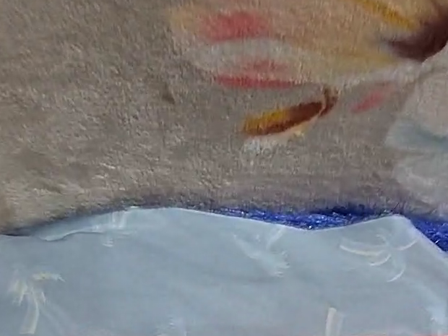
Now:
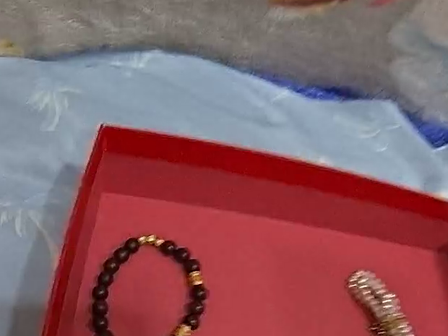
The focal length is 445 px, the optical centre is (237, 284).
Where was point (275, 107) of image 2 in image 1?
[272, 253]
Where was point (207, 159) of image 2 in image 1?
out of view
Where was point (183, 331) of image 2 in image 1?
out of view
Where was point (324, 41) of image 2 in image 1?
[313, 163]
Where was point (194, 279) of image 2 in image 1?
out of view
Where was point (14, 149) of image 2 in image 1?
out of view
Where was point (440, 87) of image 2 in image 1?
out of view
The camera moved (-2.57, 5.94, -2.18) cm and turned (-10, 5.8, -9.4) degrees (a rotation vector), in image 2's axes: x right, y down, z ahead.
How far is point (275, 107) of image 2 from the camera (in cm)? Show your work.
In image 1: (272, 253)
Lens distortion: too large to triangulate
Depth ≈ 29.9 cm
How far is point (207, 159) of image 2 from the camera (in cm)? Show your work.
In image 1: out of view, so can't triangulate
Depth ≈ 22.1 cm
